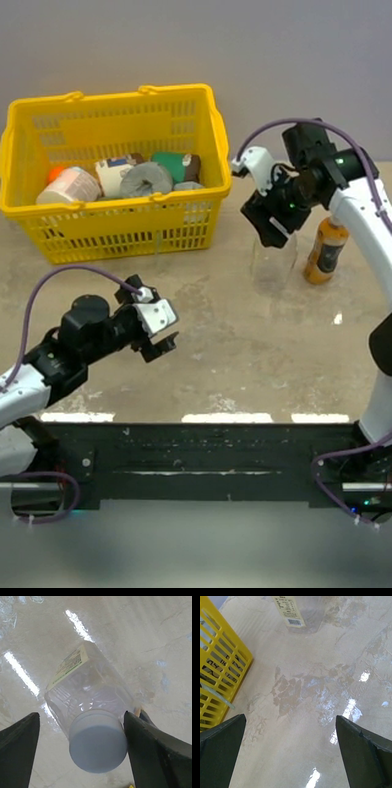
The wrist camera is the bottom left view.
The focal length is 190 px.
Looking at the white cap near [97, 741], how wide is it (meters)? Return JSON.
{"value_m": 0.039}
